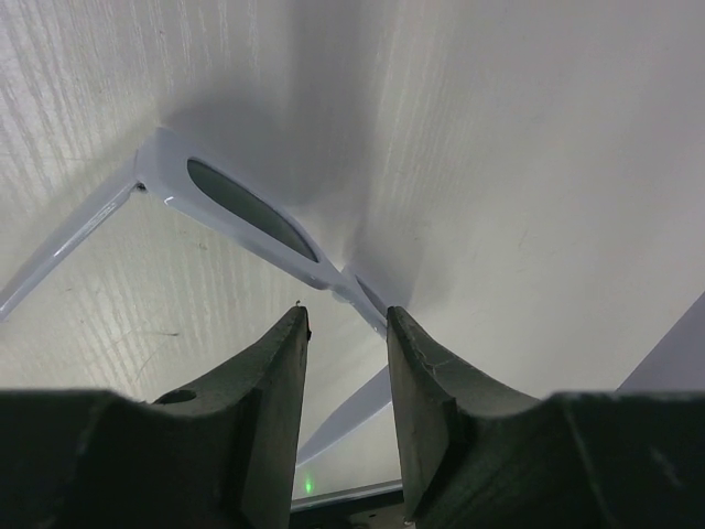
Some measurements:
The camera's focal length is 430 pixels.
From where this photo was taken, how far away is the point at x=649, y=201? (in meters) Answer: approximately 0.204m
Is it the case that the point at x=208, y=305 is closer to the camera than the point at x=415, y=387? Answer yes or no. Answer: no
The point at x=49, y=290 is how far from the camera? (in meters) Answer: approximately 0.159m
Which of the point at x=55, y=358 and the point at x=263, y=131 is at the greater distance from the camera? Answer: the point at x=55, y=358
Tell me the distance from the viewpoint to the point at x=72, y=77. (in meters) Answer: approximately 0.116m
